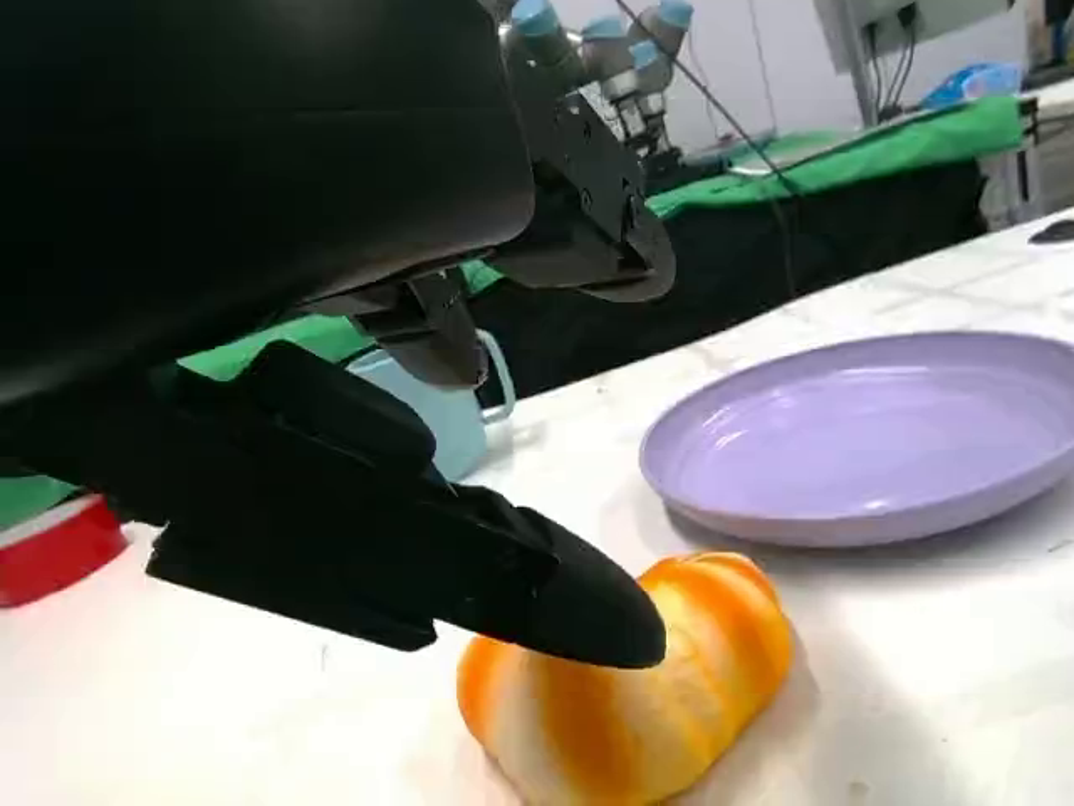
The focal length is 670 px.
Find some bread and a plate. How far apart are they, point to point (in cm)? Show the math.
Bread: pixel (638, 699), depth ~ 16.7 cm
Plate: pixel (871, 439), depth ~ 32.9 cm
Gap across the image ~ 15.1 cm
Depth gap = 32.9 - 16.7 = 16.2 cm
Total distance = sqrt(gap across the image**2 + depth gap**2) = sqrt(15.1**2 + 16.2**2) = 22.1 cm
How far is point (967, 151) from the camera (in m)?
0.90
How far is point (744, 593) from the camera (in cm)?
19.1
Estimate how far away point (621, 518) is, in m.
0.34
